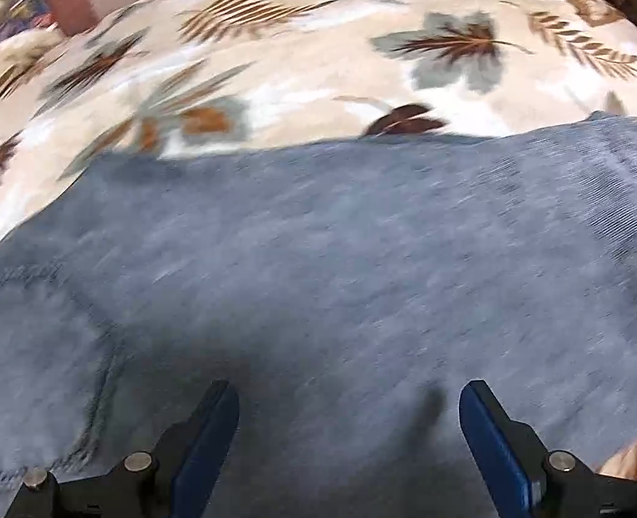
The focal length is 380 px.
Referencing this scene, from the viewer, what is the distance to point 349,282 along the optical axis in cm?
15.3

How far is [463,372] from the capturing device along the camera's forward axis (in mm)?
132

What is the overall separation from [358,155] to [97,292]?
15.0 centimetres

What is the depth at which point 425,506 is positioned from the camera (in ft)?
0.358

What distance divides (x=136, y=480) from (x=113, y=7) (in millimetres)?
681

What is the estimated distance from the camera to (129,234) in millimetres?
176

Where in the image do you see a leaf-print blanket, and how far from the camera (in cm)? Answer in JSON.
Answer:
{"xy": [323, 38], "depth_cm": 29.4}

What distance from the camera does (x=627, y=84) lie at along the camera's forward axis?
0.254 m

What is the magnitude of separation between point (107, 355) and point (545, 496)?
0.543 feet

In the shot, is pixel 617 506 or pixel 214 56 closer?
pixel 617 506

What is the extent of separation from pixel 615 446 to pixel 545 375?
0.050m

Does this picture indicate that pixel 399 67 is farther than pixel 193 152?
Yes

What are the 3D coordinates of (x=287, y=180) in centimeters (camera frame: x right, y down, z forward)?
(-1.6, -4.0, 19.0)

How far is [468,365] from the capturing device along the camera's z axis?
0.133 meters

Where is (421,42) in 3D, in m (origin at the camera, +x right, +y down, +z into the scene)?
(0.086, -0.193, 0.283)

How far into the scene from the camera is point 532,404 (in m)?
0.122

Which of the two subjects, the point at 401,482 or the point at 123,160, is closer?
the point at 401,482

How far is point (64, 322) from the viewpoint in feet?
0.485
